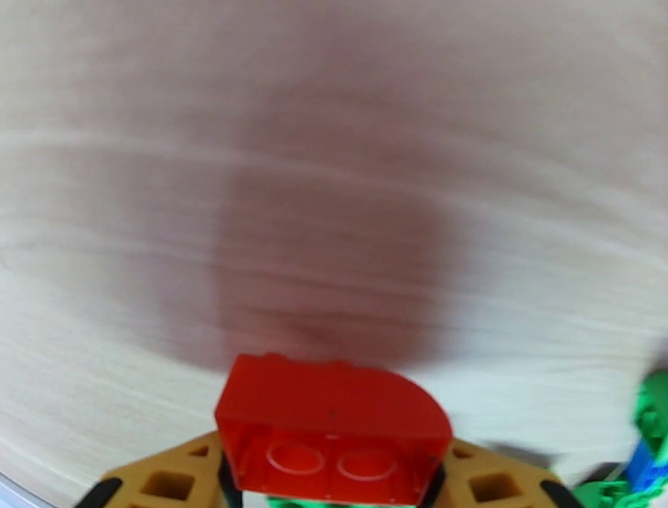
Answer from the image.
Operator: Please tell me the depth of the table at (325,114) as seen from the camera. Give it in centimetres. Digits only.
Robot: 7.6
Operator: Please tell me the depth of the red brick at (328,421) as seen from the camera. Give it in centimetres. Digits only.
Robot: 6.9
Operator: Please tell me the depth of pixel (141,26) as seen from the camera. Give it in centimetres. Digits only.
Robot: 6.6
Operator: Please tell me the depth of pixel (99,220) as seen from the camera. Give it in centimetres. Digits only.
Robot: 8.5
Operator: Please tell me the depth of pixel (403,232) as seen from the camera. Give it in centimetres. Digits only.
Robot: 8.7
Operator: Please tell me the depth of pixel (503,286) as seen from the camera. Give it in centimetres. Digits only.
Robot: 9.2
